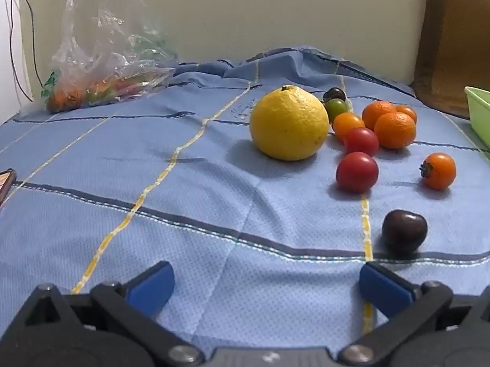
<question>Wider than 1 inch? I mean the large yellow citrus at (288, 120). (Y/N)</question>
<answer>Y.</answer>
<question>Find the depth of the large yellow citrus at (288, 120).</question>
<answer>22.1 centimetres.</answer>
